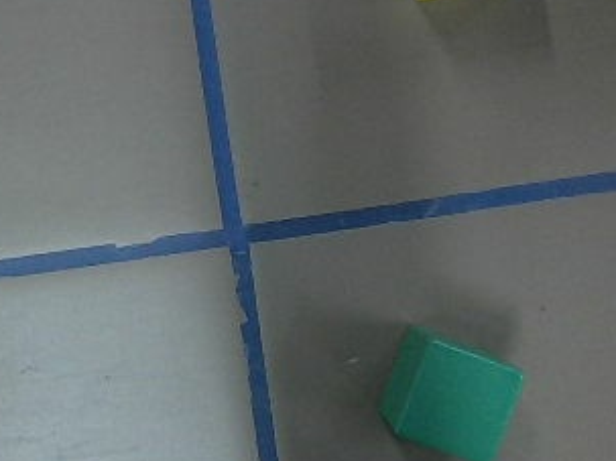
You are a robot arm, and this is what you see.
**Question:** Please tell me the depth of the point at 133,240 as seen from the camera. Tell me briefly.
**Answer:** The estimated depth of the point at 133,240 from the camera is 48.9 cm.

**Question:** Please tell me the depth of the point at 576,61 as seen from the camera. Tell me briefly.
**Answer:** The estimated depth of the point at 576,61 from the camera is 50.8 cm.

**Question:** Please tell me the depth of the point at 346,189 as seen from the camera. Tell me briefly.
**Answer:** The estimated depth of the point at 346,189 from the camera is 49.9 cm.

**Question:** Please tell me the depth of the point at 572,313 as seen from the camera. Tell me briefly.
**Answer:** The estimated depth of the point at 572,313 from the camera is 51.4 cm.

**Question:** Please tell me the depth of the point at 564,11 as seen from the camera. Tell me briefly.
**Answer:** The estimated depth of the point at 564,11 from the camera is 50.6 cm.

**Question:** Please tell me the depth of the point at 74,135 as seen from the camera. Tell me briefly.
**Answer:** The estimated depth of the point at 74,135 from the camera is 48.3 cm.

**Question:** How far into the scene is the point at 76,33, counting from the camera? Tell me briefly.
**Answer:** Measured from the camera, the point at 76,33 is 48.1 cm away.

